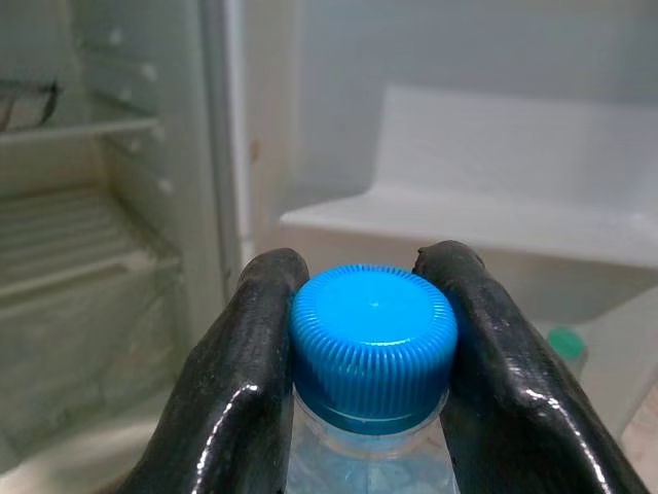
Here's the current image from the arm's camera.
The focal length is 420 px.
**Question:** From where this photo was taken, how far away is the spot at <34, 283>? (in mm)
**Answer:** around 451 mm

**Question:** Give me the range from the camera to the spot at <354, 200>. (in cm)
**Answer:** around 35.1 cm

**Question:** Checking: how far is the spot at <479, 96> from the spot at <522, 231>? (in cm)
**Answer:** around 11.0 cm

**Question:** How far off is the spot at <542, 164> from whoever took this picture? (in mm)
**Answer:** around 334 mm

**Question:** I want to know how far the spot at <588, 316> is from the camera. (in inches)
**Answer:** around 14.7 in

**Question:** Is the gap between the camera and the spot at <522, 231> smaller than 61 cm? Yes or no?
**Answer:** yes

